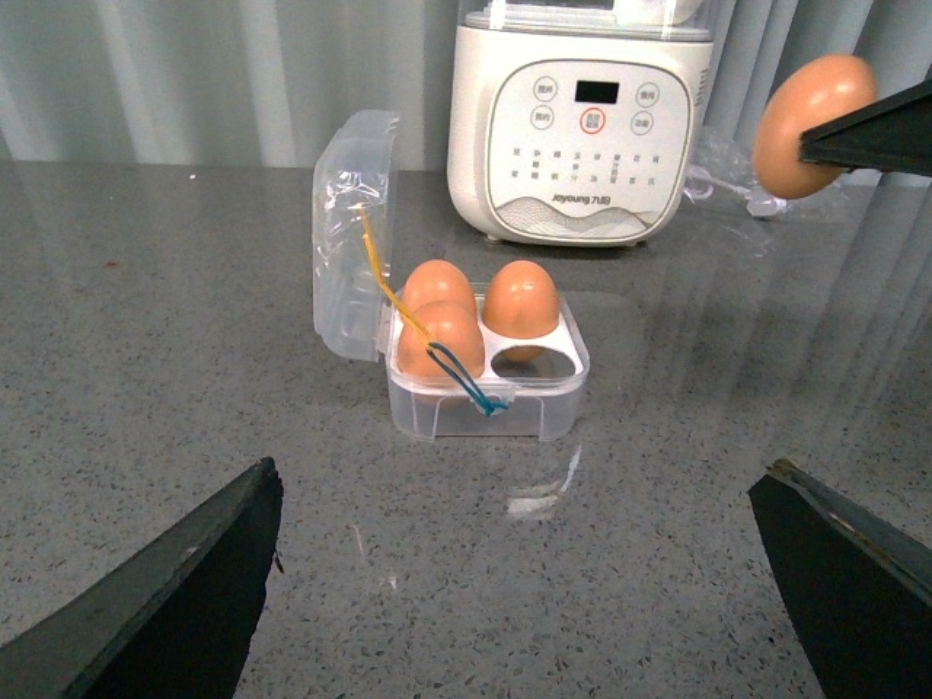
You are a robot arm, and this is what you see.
Q: If a scanner moves across this frame left to right, which of the lid seen at (354,174) or the egg seen at (833,86) gets scanned earlier?
A: the lid
Q: Is it wrong to say the lid seen at (354,174) isn't to the right of the white joyoung appliance seen at (574,115)?
A: no
Q: Which direction, left or right, should a viewer glance to move from the egg seen at (833,86) over to the white joyoung appliance seen at (574,115) in this picture?
A: left
